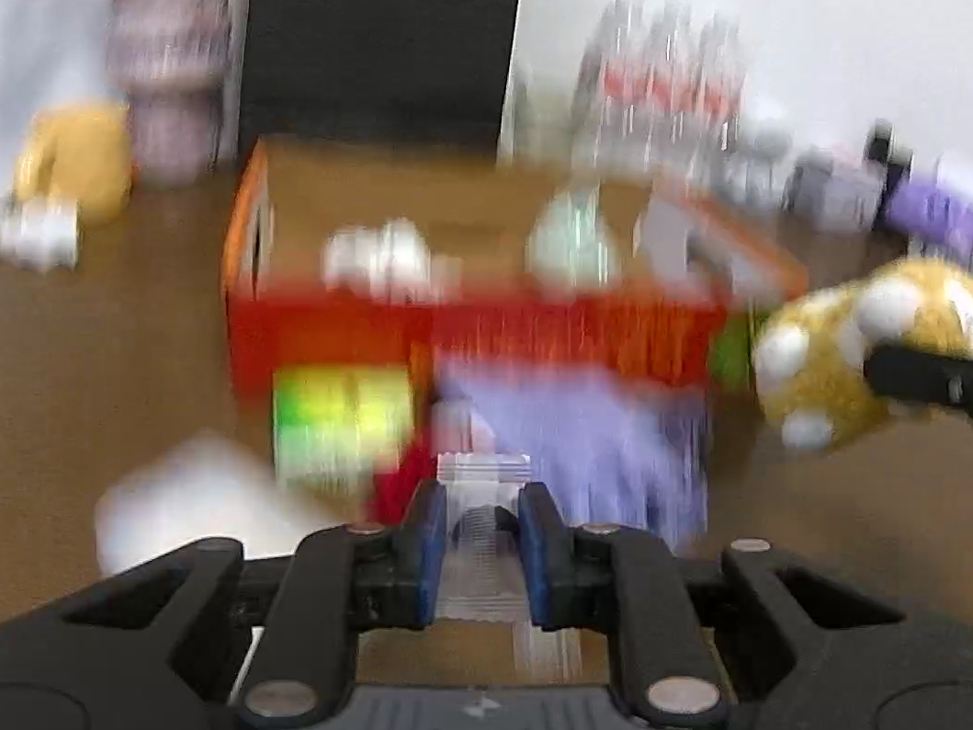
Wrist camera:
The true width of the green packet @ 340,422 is six centimetres.
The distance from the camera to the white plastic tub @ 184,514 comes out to twenty-one centimetres.
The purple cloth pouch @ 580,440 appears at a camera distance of twenty-eight centimetres.
